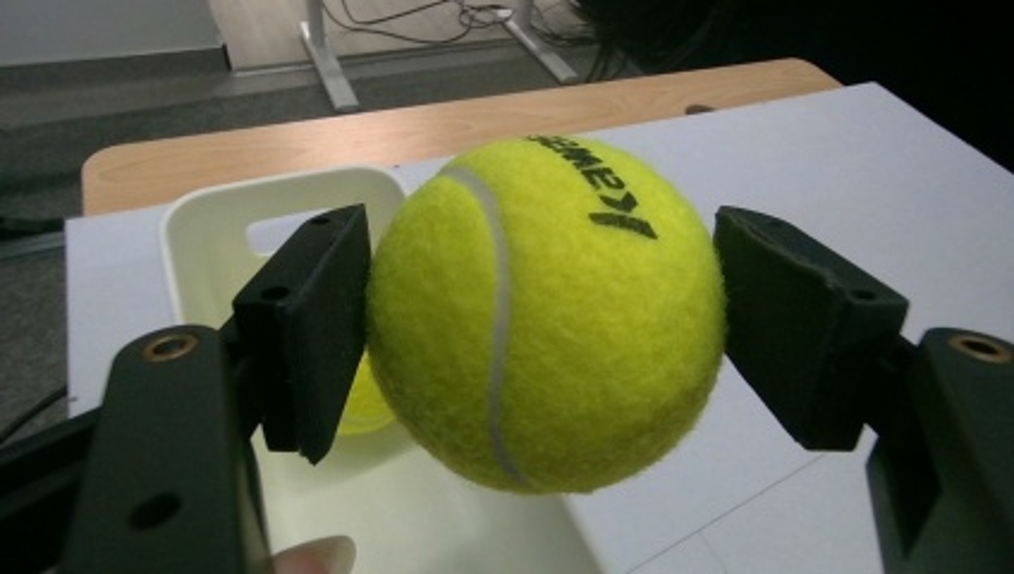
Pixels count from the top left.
Question: Quick check: width of the ball?
1) 55 millimetres
2) 32 millimetres
Answer: 1

Question: Checking: how far is the ball from my camera right now?
1) 65 millimetres
2) 40 millimetres
Answer: 1

